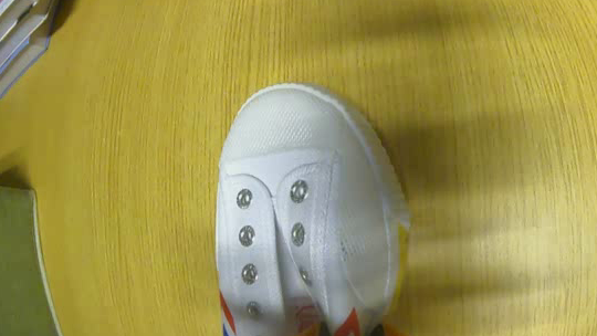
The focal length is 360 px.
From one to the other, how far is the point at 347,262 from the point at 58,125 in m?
0.349

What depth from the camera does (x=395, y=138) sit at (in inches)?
7.08

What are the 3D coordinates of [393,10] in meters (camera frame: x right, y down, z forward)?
(0.051, -0.106, 0.187)

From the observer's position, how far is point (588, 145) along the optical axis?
13.7cm

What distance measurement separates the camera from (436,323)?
15.9 centimetres

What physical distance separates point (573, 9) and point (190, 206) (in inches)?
10.76

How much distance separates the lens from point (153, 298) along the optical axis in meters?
0.241

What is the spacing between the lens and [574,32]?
0.469ft

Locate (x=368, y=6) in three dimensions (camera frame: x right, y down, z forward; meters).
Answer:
(0.038, -0.111, 0.194)

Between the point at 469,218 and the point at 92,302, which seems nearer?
the point at 469,218

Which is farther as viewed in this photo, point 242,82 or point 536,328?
point 242,82

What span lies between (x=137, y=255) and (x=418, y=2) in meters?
0.272

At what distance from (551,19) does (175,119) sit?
248 mm

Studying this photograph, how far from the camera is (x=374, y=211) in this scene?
0.464ft

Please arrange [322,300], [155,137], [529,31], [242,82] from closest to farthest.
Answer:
[322,300] → [529,31] → [242,82] → [155,137]

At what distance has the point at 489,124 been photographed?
0.160m

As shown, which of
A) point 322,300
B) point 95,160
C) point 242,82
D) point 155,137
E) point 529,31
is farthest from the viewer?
point 95,160

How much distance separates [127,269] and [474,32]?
0.987 ft

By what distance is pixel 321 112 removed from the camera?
15.6 centimetres

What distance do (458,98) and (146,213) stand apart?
0.222m

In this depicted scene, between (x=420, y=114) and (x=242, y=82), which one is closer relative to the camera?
(x=420, y=114)

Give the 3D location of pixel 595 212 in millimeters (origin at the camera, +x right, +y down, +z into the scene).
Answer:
(143, 23, 132)

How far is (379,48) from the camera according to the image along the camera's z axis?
187mm
